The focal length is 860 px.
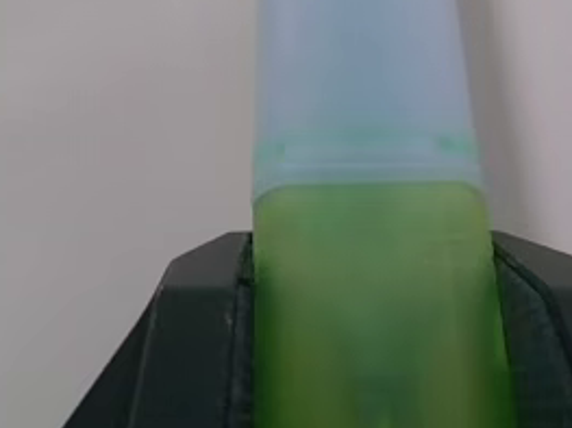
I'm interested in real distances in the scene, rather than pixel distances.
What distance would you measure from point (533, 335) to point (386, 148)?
0.027 metres

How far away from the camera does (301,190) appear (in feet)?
0.297

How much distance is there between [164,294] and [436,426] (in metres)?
0.027

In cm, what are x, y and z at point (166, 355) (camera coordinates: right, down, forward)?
(-1.0, 1.1, 6.9)

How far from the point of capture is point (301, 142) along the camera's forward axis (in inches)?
3.70

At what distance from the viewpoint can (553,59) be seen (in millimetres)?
131

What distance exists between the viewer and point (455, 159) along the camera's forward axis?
0.092 metres

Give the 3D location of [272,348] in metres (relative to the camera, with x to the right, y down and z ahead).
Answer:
(-0.001, 0.013, 0.082)

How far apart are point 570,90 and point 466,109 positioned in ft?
0.123

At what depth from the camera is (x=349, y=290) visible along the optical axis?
0.084 m

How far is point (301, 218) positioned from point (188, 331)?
0.022 m

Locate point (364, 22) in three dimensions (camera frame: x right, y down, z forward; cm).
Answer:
(0.9, -2.3, 10.3)

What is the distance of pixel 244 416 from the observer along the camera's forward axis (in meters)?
0.073

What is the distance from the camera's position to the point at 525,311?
0.078 metres

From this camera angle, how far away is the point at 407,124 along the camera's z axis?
9.4cm

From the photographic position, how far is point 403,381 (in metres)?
0.080

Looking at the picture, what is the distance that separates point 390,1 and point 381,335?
45mm
